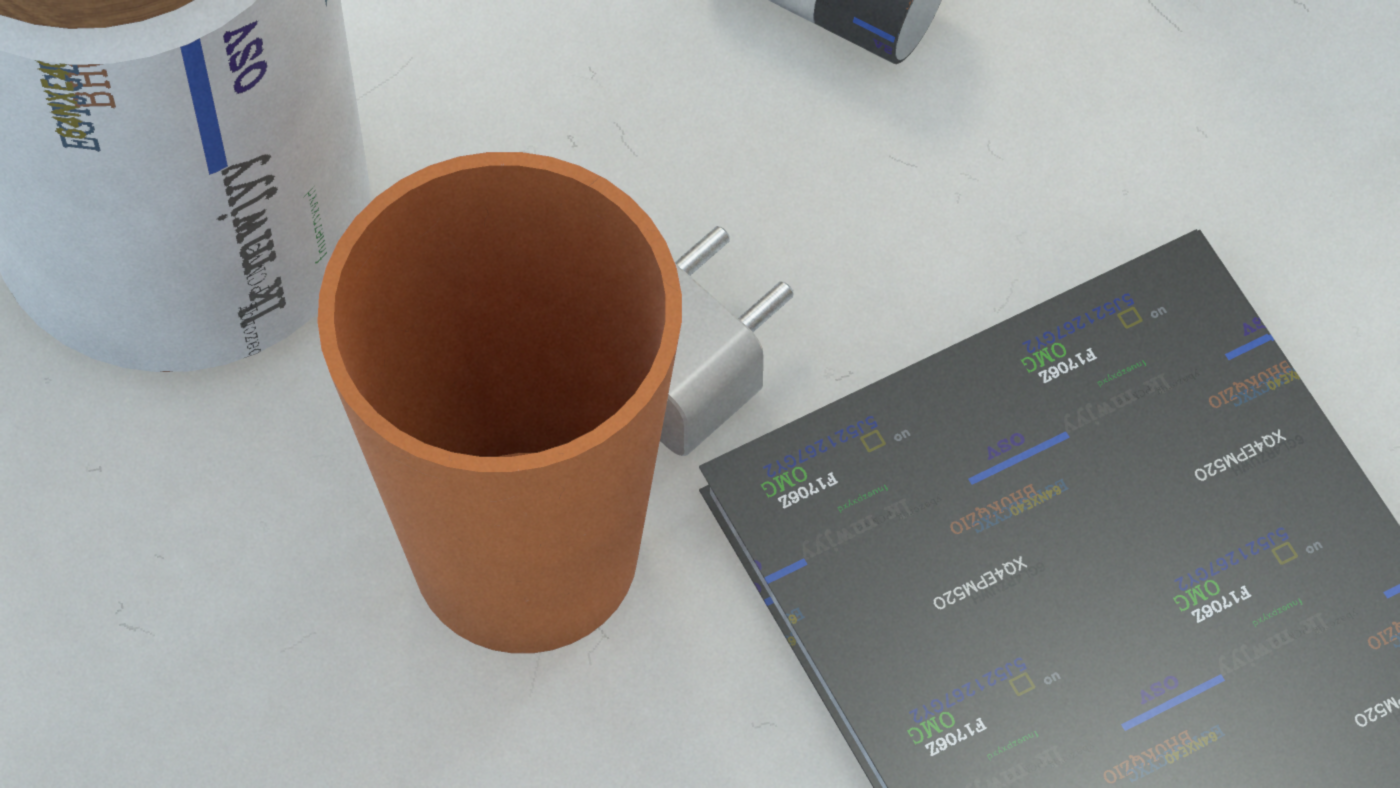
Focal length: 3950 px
> What depth would a depth sensor at the camera report for the spot at pixel 765,171?
86.3 cm
> does the camera sit more than 36 cm from the cup @ 507,364
yes
> What's the length of the vector from the cup @ 507,364 to the spot at pixel 529,233?
4.7 cm
> Tell me how far into the scene the spot at pixel 1207,144 sits, measured from the camera.
86.5 cm
